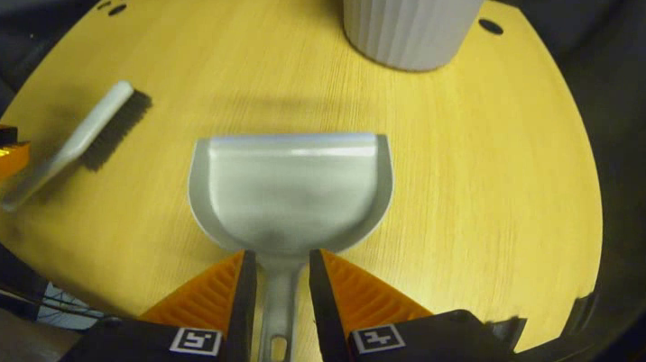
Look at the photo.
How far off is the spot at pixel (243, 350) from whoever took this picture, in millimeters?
Its depth is about 76 millimeters.
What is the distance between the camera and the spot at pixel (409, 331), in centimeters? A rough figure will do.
Somewhere near 8 centimeters.
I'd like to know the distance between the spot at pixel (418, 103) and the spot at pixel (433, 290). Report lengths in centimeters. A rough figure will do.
They're about 24 centimeters apart.
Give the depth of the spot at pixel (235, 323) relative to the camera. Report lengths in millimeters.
Maybe 90 millimeters.
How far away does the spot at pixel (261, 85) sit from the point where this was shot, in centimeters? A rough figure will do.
35 centimeters or so.
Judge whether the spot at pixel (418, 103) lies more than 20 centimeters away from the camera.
yes
